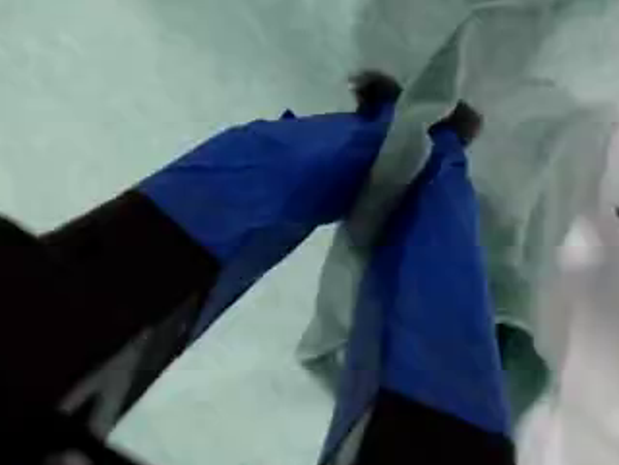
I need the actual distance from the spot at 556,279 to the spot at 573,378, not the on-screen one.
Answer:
Roughly 0.029 m.
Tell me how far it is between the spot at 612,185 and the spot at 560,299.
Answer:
Roughly 0.036 m.
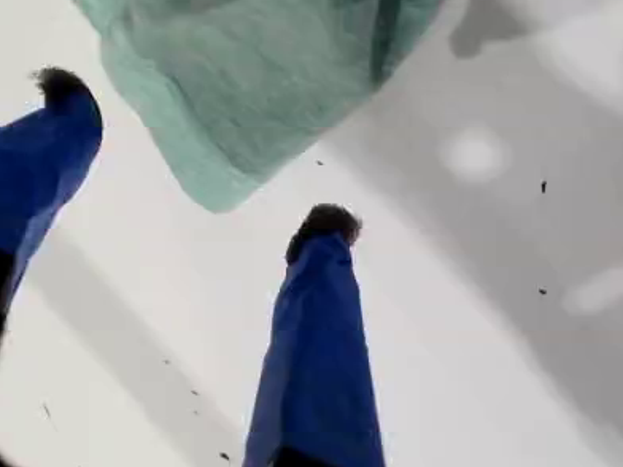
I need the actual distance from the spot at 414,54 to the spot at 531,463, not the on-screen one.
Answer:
Roughly 0.111 m.
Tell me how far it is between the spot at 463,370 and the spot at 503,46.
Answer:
Roughly 0.083 m.
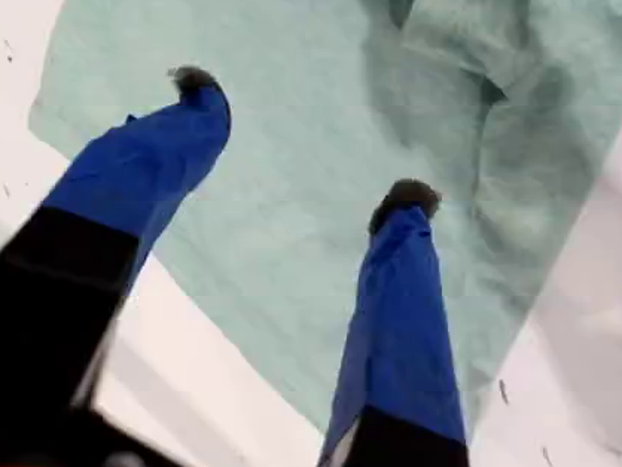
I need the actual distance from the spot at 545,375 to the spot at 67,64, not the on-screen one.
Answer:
Roughly 0.257 m.
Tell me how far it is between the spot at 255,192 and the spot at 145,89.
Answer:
Roughly 0.069 m.
